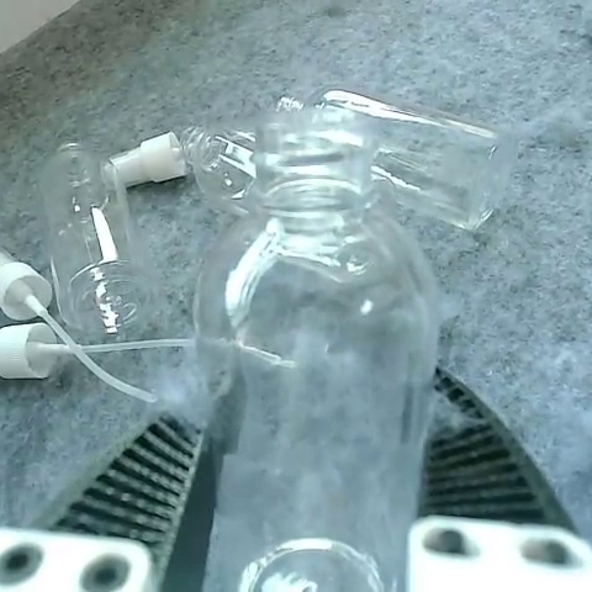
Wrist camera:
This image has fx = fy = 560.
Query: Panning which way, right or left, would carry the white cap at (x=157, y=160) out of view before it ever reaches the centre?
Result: Right
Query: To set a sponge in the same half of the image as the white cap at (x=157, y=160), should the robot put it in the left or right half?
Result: Left
